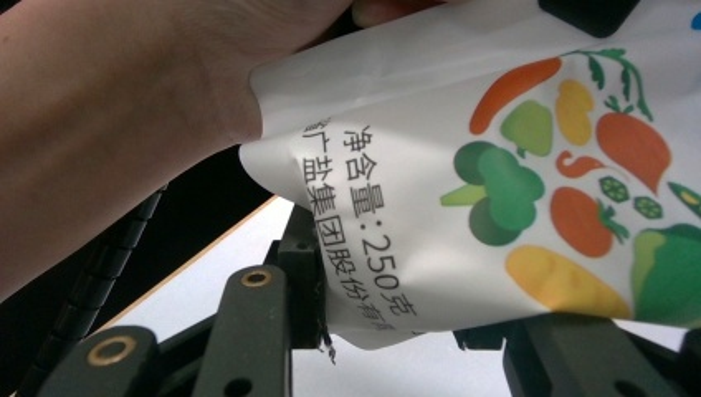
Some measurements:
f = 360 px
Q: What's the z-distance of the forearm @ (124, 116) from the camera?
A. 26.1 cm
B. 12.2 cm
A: B
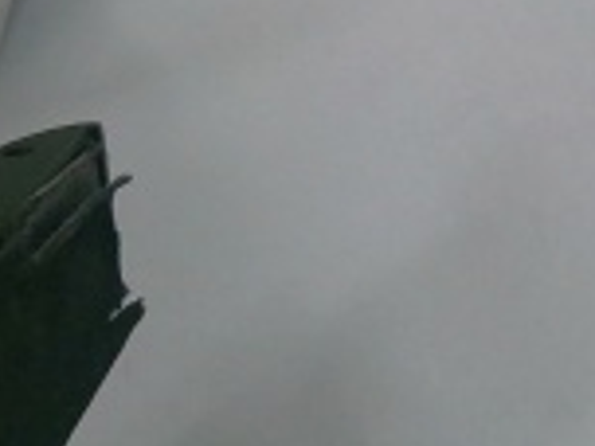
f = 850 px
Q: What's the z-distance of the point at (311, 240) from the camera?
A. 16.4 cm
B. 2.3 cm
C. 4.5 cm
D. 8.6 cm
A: A
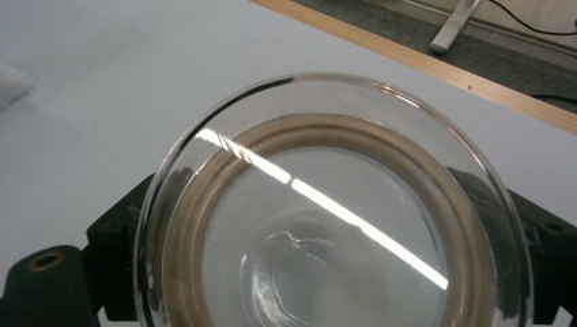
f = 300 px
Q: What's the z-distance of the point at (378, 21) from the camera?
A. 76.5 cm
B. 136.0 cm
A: B
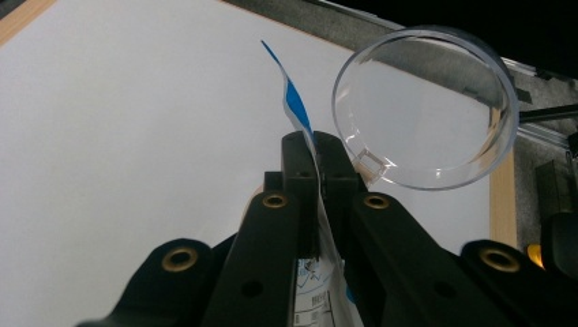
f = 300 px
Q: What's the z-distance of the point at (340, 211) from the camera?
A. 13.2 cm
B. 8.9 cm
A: B
